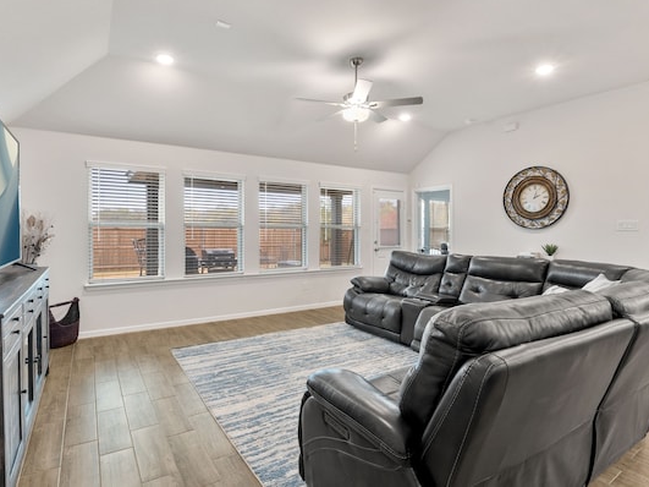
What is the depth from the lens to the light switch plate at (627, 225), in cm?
422.7
